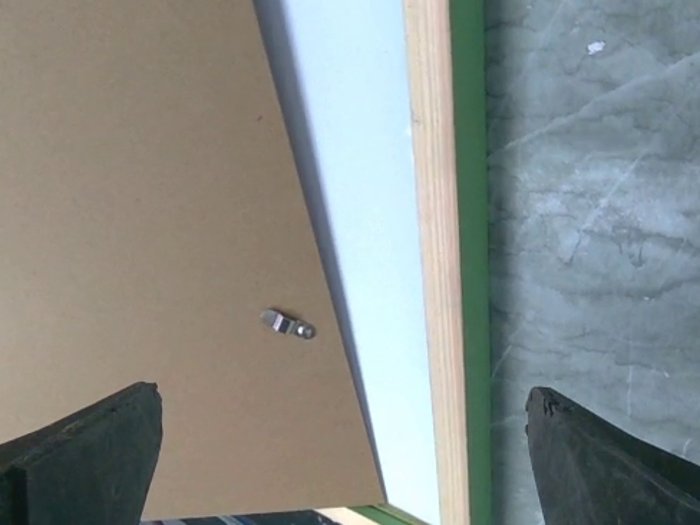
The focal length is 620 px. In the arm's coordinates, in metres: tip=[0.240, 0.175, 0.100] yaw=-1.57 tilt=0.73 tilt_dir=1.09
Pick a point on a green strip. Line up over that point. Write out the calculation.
Green strip: pixel (469, 12)
Going straight down, the gripper lands at: (518, 263)
Offset right in the picture ≈ -0.020 m
Offset up in the picture ≈ 0.076 m
Picture right, in the arm's axes = (cos(yaw), sin(yaw)) = (cos(-1.57), sin(-1.57)) = (0.001, -1.000)
Picture up, in the arm's axes = (-sin(yaw), cos(yaw)) = (1.000, 0.001)
Move = offset right · picture right + offset up · picture up = -0.020 · (0.001, -1.000) + 0.076 · (1.000, 0.001) = (0.076, 0.020) m
Target = tip + move = (0.240, 0.175) + (0.076, 0.020) = (0.316, 0.195) m
Length of the move = √(0.076² + 0.020²) = 0.079 m
Lined up already (within 0.02 m)? 0.079 ≥ 0.02, so no
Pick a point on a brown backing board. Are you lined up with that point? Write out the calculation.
Brown backing board: pixel (30, 241)
Going straight down, the gripper lands at: (518, 263)
Offset right in the picture ≈ -0.187 m
Offset up in the picture ≈ -0.017 m (measured in the arm's xy plane; from this camera angle, the point appears above the landing spot)
Picture right, in the arm's axes = (cos(yaw), sin(yaw)) = (cos(-1.57), sin(-1.57)) = (0.001, -1.000)
Picture up, in the arm's axes = (-sin(yaw), cos(yaw)) = (1.000, 0.001)
Move = offset right · picture right + offset up · picture up = -0.187 · (0.001, -1.000) + (-0.017) · (1.000, 0.001) = (-0.017, 0.187) m
Target = tip + move = (0.240, 0.175) + (-0.017, 0.187) = (0.223, 0.362) m
Length of the move = √((-0.017)² + 0.187²) = 0.188 m
Lined up (within 0.02 m)? 0.188 ≥ 0.02, so no
